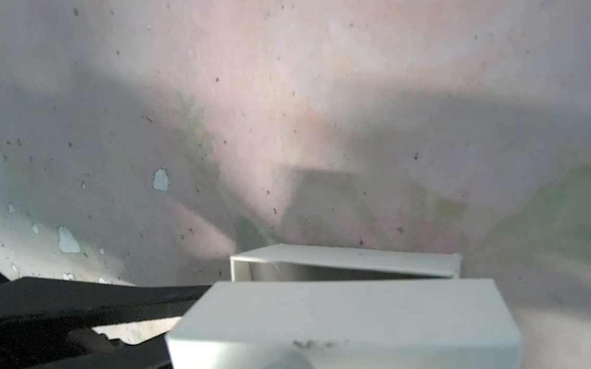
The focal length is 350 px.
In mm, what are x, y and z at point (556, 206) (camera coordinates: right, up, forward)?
(76, -6, 93)

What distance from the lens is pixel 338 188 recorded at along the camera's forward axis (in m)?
0.128

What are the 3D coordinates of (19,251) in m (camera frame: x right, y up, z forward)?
(-0.188, -0.045, 0.264)

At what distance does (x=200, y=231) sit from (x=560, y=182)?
0.473 feet

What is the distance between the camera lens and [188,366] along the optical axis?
0.232 ft

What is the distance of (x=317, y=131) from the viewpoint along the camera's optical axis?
12.8 centimetres

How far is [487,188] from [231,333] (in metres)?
0.084

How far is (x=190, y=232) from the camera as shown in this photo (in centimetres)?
17.3

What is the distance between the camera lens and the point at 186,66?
0.151 metres

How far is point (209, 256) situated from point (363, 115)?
0.324 ft

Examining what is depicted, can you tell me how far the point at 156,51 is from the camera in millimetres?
157

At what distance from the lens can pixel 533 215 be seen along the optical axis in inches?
3.81

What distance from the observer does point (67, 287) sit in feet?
0.446

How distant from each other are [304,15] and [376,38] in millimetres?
26

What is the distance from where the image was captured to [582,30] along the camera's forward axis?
0.084m

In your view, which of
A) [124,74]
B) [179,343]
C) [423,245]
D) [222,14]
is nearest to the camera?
[179,343]

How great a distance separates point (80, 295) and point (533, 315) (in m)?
0.158

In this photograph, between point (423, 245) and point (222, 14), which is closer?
point (423, 245)

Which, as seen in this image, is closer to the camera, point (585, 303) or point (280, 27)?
point (585, 303)

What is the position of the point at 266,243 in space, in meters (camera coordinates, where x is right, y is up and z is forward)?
(-0.012, -0.025, 0.152)

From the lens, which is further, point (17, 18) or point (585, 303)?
point (17, 18)

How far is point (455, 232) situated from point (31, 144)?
231 mm

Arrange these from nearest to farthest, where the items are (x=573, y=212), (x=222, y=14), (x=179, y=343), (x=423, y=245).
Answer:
1. (x=179, y=343)
2. (x=573, y=212)
3. (x=423, y=245)
4. (x=222, y=14)
